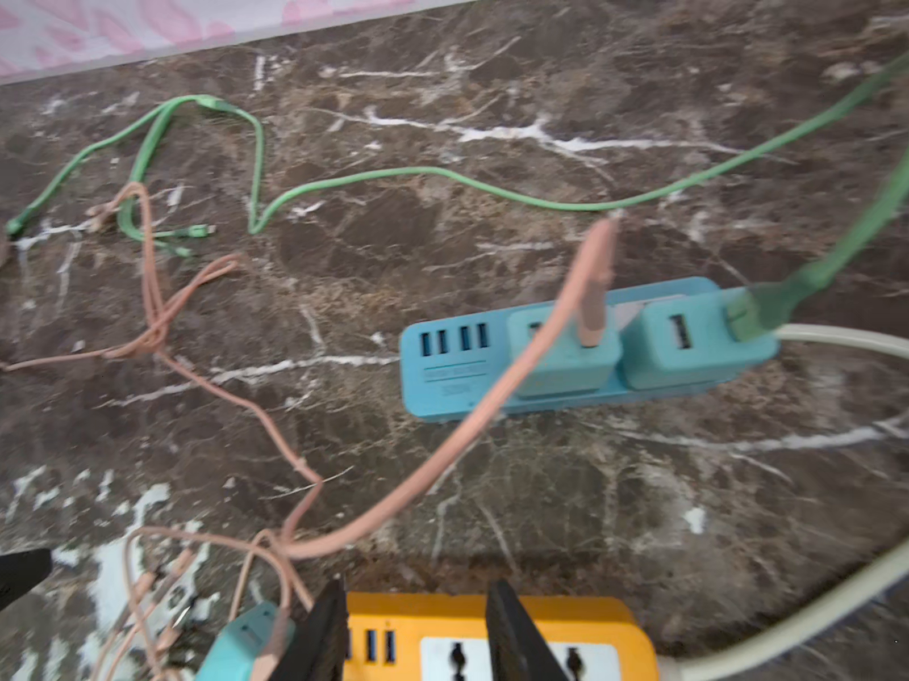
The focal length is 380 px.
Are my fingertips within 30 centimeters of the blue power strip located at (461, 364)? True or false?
true
